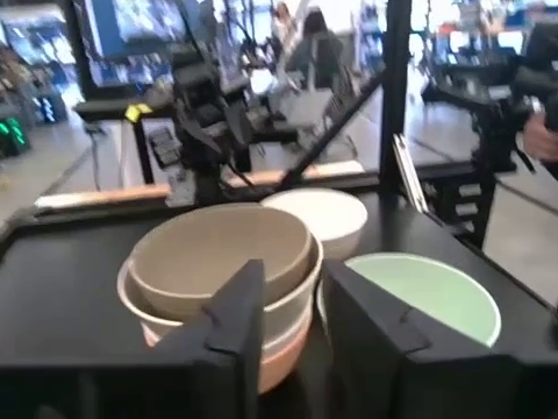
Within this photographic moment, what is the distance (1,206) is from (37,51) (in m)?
2.664

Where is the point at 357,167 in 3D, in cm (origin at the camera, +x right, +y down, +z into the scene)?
(18.5, -10.0, 90.4)

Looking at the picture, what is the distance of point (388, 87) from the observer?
0.701 meters

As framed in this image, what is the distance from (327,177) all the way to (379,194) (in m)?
0.125

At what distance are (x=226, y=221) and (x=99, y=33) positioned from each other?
98.5cm

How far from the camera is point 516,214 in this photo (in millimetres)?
2441

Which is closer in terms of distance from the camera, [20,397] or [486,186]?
[20,397]

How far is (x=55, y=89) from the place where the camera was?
5.003m

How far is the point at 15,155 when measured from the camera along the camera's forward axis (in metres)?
4.494

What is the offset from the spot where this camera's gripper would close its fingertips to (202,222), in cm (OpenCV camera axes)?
(-8.1, -0.7, 26.4)

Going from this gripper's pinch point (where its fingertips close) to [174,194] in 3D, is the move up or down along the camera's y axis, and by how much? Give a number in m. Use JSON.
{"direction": "up", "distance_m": 0.049}

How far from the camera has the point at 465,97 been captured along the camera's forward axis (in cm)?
87.0

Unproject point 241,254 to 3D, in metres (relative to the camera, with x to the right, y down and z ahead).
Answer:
(-0.038, 0.045, 0.374)

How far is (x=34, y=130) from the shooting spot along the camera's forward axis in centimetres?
496.2

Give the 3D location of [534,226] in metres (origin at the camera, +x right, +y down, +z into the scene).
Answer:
(1.524, 0.102, 2.311)

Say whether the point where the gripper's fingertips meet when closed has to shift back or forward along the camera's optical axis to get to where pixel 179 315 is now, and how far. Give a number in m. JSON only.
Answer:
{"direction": "forward", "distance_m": 0.154}

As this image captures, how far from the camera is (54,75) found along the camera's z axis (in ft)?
16.204

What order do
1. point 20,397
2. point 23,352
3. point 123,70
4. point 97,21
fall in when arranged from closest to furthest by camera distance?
point 20,397, point 23,352, point 97,21, point 123,70

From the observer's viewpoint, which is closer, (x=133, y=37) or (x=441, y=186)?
(x=441, y=186)

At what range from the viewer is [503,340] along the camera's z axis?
15.56 inches

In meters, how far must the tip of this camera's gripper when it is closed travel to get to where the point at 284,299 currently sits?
0.146

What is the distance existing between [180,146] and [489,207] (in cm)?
67.6

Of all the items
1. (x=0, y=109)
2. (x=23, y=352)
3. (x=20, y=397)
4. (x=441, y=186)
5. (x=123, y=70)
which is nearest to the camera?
(x=20, y=397)

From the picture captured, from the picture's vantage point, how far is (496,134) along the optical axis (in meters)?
0.783

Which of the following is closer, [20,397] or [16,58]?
[20,397]

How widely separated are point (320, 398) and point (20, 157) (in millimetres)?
5228

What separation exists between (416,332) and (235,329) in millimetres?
31
